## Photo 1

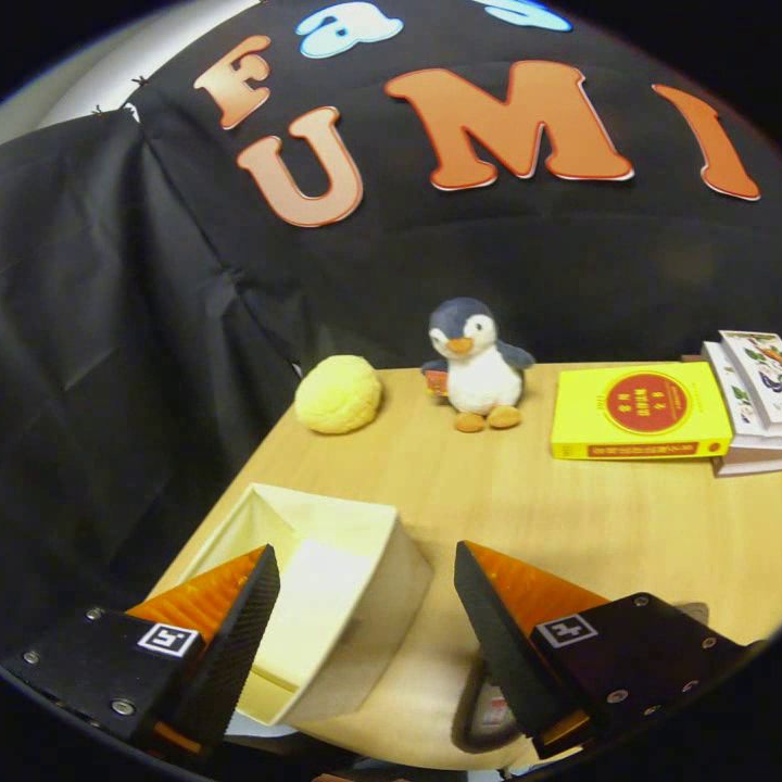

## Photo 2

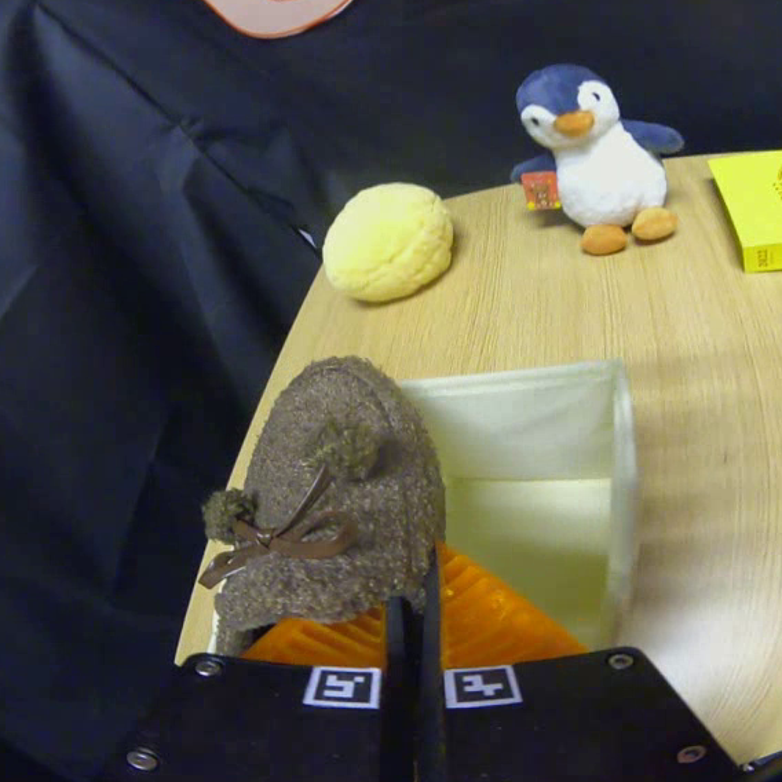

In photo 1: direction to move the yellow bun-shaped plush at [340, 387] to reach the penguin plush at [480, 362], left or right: right
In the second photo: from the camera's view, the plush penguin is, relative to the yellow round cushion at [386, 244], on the right.
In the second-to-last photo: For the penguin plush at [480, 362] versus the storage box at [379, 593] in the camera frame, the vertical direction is up.
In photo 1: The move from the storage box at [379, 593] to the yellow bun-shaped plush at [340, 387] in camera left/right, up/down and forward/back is 5 cm to the left, 21 cm up and 34 cm forward.
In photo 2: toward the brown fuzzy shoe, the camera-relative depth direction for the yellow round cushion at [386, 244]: closer
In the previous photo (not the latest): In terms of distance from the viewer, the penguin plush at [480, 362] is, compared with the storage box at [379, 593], farther.
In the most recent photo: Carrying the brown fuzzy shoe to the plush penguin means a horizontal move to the right in the frame.
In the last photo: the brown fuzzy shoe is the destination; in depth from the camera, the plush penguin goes closer
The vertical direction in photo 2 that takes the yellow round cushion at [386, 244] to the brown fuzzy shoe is down.
